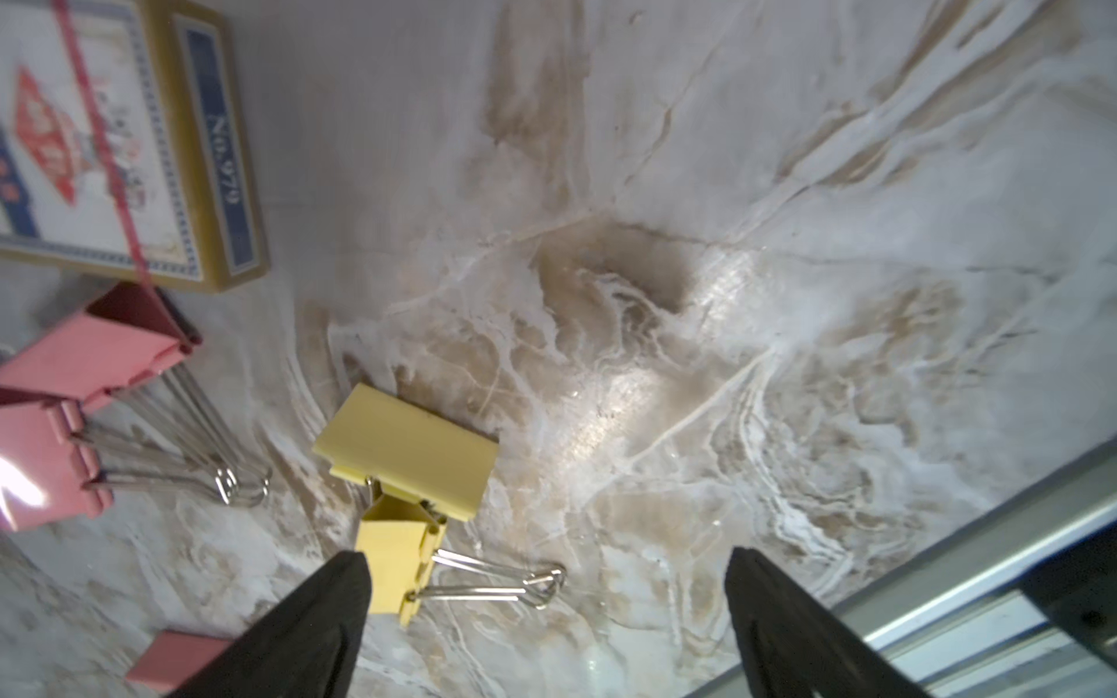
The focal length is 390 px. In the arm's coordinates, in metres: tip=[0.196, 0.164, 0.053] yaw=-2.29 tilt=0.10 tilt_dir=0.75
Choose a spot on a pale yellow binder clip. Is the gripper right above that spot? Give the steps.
Pale yellow binder clip: pixel (424, 463)
Spot straight below the gripper: (566, 447)
Offset right in the picture ≈ -0.041 m
Offset up in the picture ≈ 0.007 m (as if seen from straight overhead; perspective puts the point's pixel below the landing spot)
Picture right, in the arm's axes = (cos(yaw), sin(yaw)) = (cos(-2.29), sin(-2.29)) = (-0.659, -0.752)
Picture up, in the arm's axes = (-sin(yaw), cos(yaw)) = (0.752, -0.659)
Move = offset right × picture right + offset up × picture up = -0.041 × (-0.659, -0.752) + 0.007 × (0.752, -0.659) = (0.032, 0.026) m
Goal = tip + move = (0.196, 0.164) + (0.032, 0.026) = (0.228, 0.190) m
Distance to move = √(0.032² + 0.026²) = 0.041 m
Lined up (within 0.02 m)? 0.041 ≥ 0.02, so no
